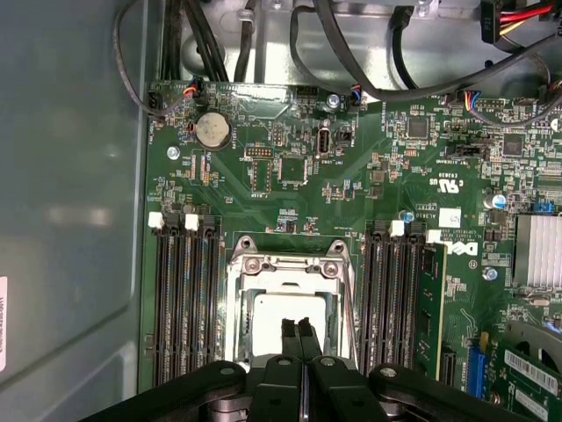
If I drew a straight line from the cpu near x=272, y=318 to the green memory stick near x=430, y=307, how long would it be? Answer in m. As the crow flies, the cpu near x=272, y=318 to the green memory stick near x=430, y=307 is 0.089 metres.
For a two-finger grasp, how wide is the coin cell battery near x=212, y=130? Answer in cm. The width across the coin cell battery near x=212, y=130 works out to 2.0 centimetres.
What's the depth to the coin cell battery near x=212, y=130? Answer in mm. The coin cell battery near x=212, y=130 appears at a camera distance of 205 millimetres.
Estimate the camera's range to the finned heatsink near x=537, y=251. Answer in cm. Along the camera's viewing axis, the finned heatsink near x=537, y=251 is 20.3 centimetres out.
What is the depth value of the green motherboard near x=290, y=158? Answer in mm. From where the picture was taken, the green motherboard near x=290, y=158 is about 212 millimetres away.
